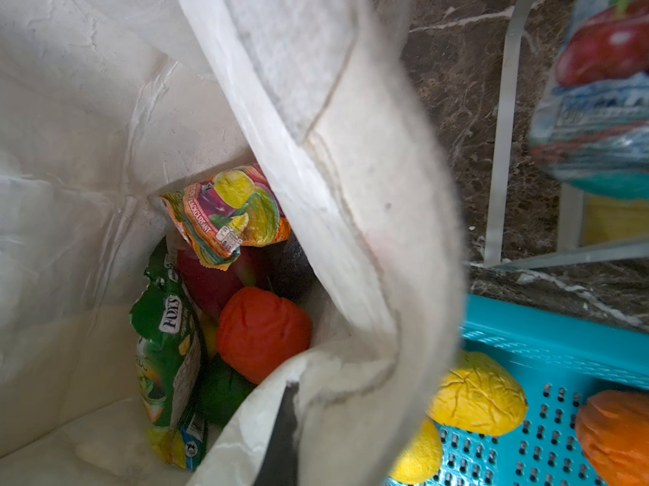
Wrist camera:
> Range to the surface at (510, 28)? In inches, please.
10.1 in.
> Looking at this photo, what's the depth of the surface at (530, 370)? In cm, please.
22.9 cm.
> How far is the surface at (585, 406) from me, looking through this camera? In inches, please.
8.1 in.
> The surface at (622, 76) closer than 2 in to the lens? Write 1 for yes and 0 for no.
0
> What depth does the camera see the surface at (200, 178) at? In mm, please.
230 mm.
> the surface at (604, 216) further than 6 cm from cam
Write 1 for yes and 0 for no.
1
